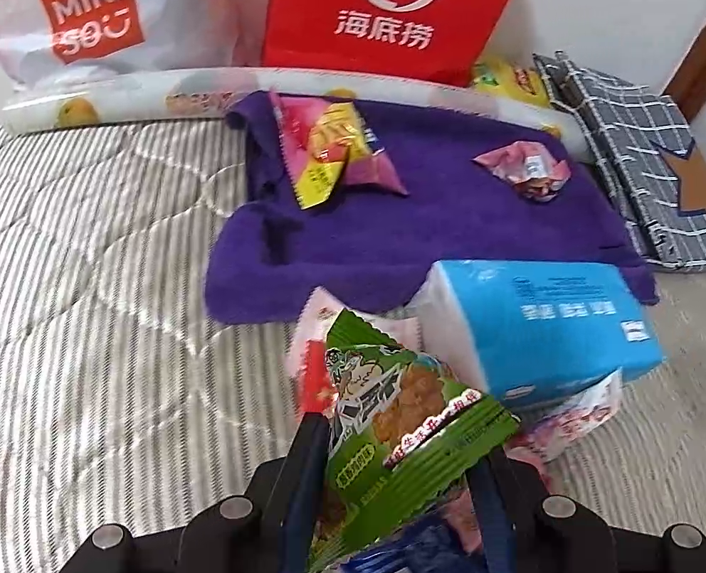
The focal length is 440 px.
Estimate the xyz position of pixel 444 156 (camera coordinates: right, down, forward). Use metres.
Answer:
(0.086, -0.127, 0.405)

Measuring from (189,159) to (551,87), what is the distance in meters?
0.464

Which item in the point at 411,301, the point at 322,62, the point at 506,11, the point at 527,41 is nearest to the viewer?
the point at 411,301

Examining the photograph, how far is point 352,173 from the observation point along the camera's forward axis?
316 millimetres

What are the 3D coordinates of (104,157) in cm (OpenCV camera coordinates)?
(-21.6, -11.3, 32.3)

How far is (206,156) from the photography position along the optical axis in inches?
13.53

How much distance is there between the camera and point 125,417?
0.677ft

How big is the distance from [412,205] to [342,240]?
75 mm

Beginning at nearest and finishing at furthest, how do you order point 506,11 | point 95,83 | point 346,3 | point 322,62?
point 95,83 < point 346,3 < point 322,62 < point 506,11

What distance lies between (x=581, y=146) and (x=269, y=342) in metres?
0.436

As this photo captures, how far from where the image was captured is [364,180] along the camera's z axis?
323mm

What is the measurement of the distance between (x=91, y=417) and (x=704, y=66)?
0.919 meters

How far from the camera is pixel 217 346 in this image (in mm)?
245

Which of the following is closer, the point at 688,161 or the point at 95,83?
the point at 95,83

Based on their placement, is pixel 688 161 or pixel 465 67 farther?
pixel 688 161

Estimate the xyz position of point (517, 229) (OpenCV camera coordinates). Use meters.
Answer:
(0.144, -0.051, 0.363)

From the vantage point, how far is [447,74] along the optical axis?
42.9 centimetres

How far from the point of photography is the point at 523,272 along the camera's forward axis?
249 millimetres

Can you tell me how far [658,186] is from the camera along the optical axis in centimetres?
44.5

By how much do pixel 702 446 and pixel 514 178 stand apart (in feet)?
1.000

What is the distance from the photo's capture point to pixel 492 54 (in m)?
0.530

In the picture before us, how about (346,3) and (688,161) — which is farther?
(688,161)
